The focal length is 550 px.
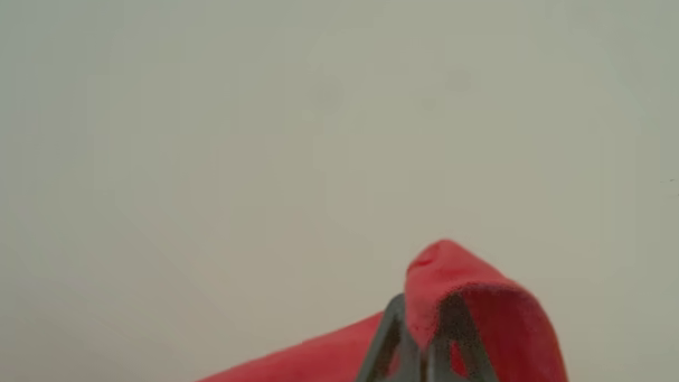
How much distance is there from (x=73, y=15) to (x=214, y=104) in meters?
0.132

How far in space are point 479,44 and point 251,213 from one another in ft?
0.430

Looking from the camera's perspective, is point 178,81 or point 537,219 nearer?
point 537,219

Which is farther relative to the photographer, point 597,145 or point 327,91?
point 327,91

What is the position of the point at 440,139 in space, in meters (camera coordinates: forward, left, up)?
(0.243, -0.044, 0.023)

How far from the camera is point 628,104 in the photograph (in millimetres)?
213

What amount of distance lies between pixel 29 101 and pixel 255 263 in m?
0.205

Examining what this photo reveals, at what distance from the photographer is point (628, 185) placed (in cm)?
21.0

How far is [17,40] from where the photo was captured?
40.0 cm

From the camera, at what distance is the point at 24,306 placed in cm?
34.2

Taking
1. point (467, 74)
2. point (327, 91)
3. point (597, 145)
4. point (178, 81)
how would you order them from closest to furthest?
point (597, 145), point (467, 74), point (327, 91), point (178, 81)

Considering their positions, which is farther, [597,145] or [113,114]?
[113,114]

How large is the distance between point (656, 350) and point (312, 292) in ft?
0.515

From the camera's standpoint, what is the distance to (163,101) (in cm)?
31.5

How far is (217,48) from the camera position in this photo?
0.988 feet

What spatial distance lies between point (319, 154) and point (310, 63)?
1.65 inches

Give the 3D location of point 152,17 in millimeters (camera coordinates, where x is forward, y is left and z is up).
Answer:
(332, 96, 89)

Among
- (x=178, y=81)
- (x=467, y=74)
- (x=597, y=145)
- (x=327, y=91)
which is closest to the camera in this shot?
(x=597, y=145)

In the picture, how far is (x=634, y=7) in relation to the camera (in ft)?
0.721

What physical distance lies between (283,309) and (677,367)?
0.593ft

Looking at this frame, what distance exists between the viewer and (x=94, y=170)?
1.129ft

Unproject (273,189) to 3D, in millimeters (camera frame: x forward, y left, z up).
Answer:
(275, 31, 0)

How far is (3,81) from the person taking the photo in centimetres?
40.4
